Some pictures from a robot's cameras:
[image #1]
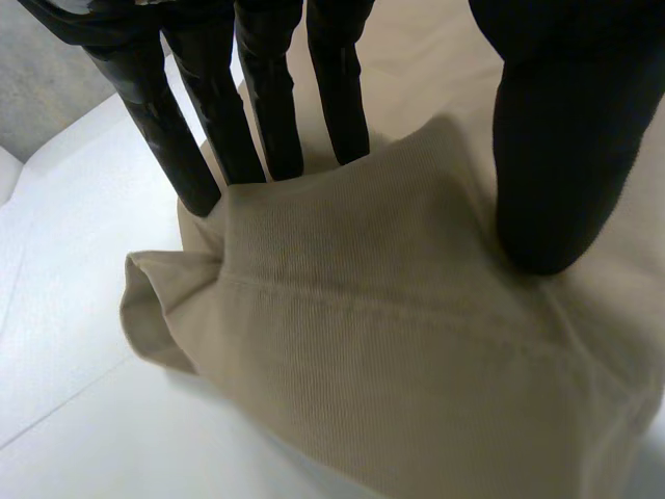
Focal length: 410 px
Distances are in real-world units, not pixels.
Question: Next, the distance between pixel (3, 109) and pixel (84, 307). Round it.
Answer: approx. 50 cm

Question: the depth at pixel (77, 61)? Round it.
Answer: approx. 57 cm

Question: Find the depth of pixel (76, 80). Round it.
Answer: approx. 58 cm

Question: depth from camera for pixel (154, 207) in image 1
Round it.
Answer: approx. 29 cm

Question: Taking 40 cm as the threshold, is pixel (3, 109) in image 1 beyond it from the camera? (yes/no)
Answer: yes

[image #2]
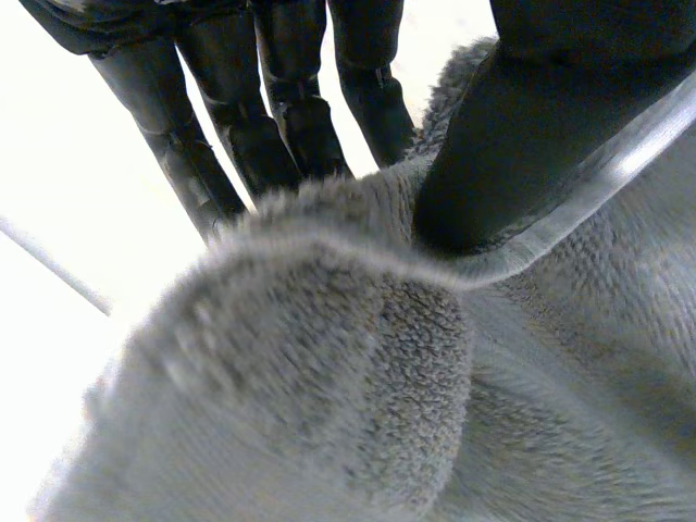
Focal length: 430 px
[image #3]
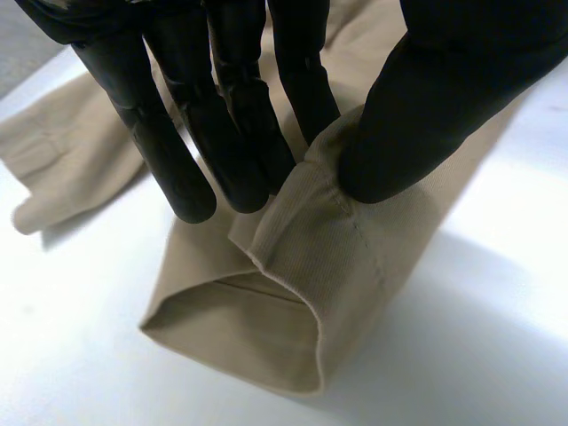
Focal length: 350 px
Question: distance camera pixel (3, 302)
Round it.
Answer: approx. 21 cm

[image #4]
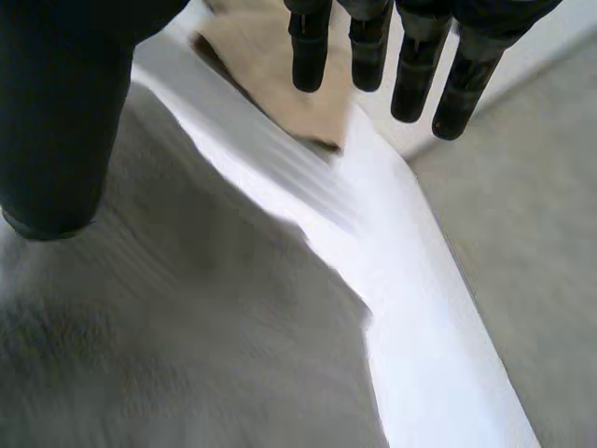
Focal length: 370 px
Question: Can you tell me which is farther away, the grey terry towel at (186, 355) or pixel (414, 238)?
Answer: pixel (414, 238)

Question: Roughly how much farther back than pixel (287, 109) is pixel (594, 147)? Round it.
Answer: approx. 21 cm

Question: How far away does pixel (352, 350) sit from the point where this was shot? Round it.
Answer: approx. 26 cm

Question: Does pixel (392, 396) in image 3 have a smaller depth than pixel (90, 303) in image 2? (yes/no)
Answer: yes

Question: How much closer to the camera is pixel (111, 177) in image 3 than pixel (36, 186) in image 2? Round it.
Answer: 46 cm

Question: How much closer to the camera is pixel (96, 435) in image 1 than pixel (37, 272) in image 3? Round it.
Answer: 4 cm

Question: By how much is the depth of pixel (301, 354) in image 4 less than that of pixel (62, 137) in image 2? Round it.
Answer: 48 cm

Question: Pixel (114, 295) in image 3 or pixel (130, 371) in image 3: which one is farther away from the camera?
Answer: pixel (114, 295) in image 3

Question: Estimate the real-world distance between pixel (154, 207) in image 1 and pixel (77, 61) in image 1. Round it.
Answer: approx. 43 cm

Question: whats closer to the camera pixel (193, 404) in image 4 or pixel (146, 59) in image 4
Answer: pixel (193, 404) in image 4

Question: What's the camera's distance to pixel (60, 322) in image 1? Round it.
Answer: approx. 25 cm

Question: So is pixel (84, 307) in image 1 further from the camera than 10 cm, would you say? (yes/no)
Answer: yes

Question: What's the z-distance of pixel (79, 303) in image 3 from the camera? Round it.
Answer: approx. 19 cm

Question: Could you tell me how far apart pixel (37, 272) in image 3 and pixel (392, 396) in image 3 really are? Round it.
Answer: approx. 22 cm

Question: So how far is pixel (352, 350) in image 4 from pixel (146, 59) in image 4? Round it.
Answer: approx. 26 cm

